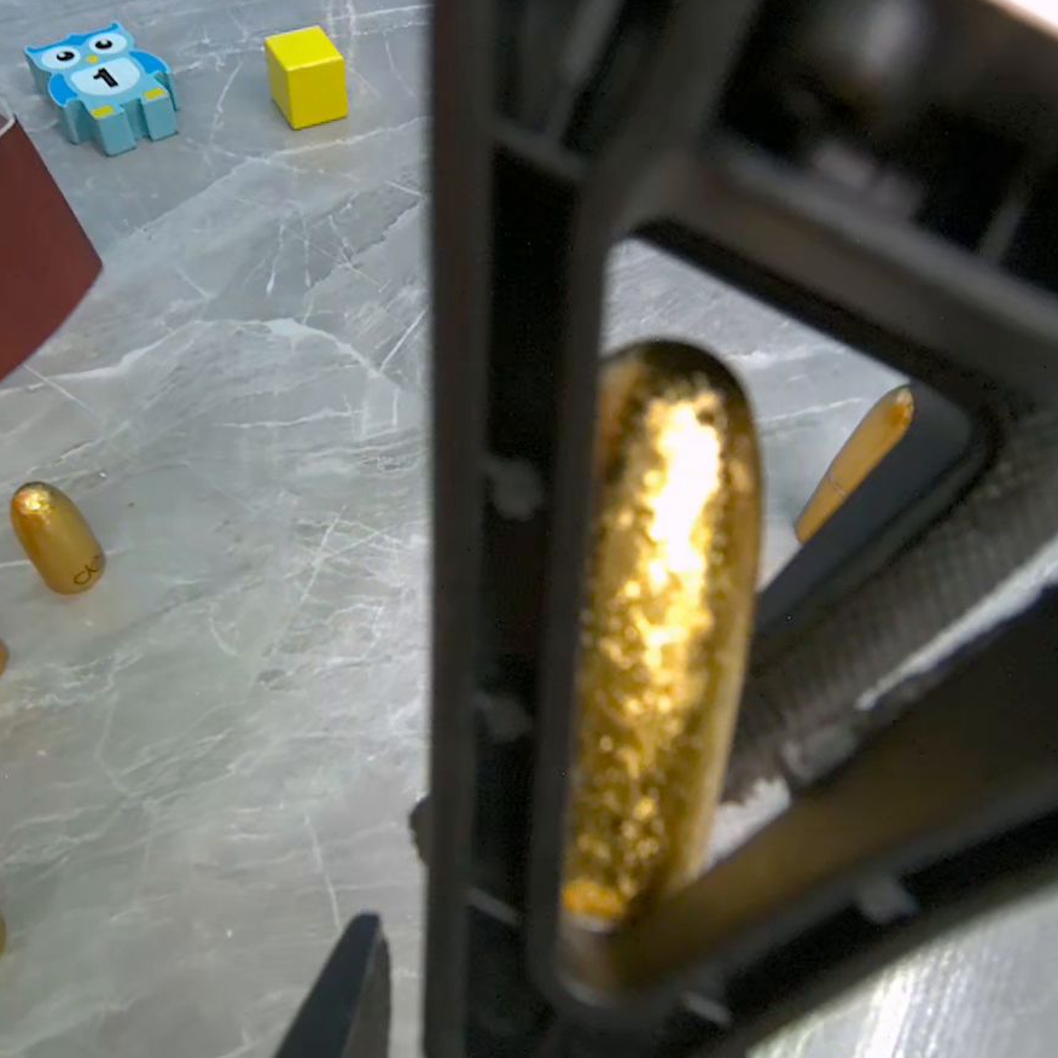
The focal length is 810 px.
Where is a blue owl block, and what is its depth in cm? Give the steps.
Location: (103, 81)
Endpoints: (57, 106), (167, 72)
Size in pixels = √((167 - 57)² + (106 - 72)²) = 115 px
Real size ≈ 5.1 cm
Depth = focal length · real size / size in pixels = 810 · 5.1 / 115 = 35.9 cm
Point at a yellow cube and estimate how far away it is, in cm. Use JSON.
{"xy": [304, 62], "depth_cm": 38.5}
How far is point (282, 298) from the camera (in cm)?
34.2
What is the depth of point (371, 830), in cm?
23.5
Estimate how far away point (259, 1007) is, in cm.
21.0
